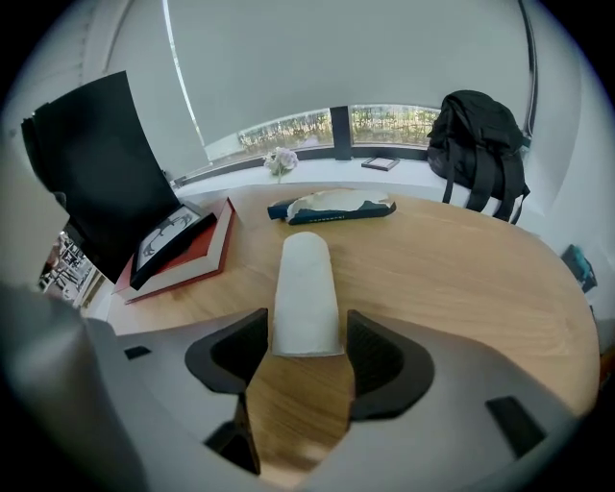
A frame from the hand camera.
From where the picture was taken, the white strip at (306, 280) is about 97 millimeters away.
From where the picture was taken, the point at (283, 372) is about 85 millimeters away.
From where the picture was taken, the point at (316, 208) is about 186 millimeters away.
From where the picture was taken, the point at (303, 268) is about 102 millimeters away.
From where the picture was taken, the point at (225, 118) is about 542 millimeters away.
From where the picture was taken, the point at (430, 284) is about 107 millimeters away.
